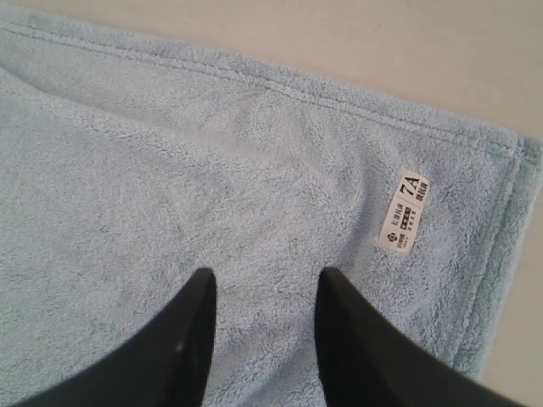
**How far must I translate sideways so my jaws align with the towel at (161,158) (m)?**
Just about 0.075 meters to the left.

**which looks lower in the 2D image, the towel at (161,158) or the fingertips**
The fingertips are lower in the 2D image.

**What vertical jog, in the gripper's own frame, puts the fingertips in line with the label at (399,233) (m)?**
Shift 0.048 meters down.

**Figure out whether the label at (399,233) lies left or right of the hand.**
My answer: right.

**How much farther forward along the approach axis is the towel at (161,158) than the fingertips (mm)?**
Approx. 184 millimeters.

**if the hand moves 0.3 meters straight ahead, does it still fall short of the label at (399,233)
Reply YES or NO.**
NO

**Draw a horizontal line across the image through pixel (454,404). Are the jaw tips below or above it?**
In the image, the jaw tips are above pixel (454,404).

